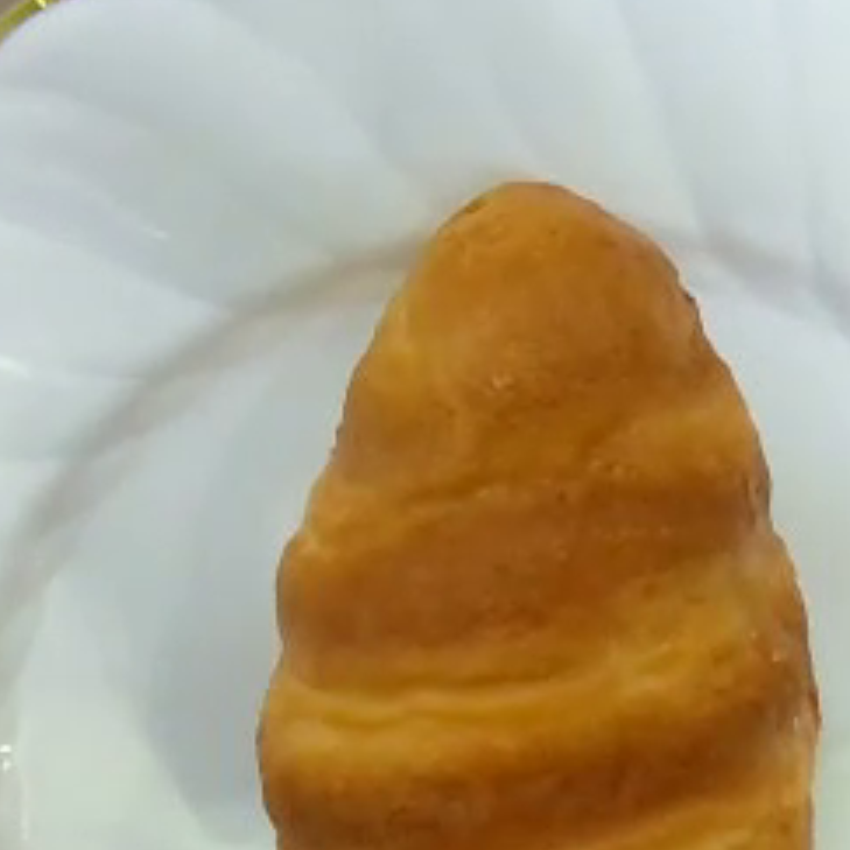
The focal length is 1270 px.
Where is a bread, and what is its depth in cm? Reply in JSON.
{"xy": [543, 718], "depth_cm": 10.9}
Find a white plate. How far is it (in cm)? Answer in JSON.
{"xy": [29, 414], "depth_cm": 13.3}
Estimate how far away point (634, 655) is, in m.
0.11
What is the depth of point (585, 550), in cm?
11.0
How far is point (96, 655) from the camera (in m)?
0.14
